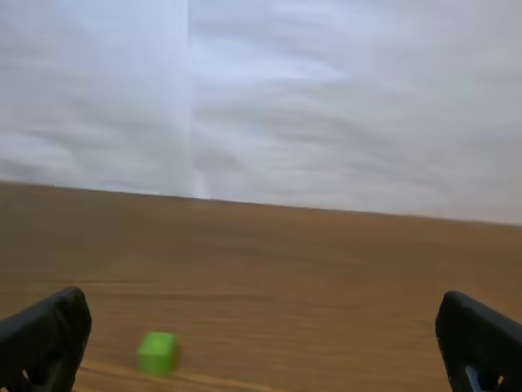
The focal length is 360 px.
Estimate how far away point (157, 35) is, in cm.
57.9
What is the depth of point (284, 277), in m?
0.466
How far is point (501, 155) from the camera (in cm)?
57.0
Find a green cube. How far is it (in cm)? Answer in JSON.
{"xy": [158, 348], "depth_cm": 32.3}
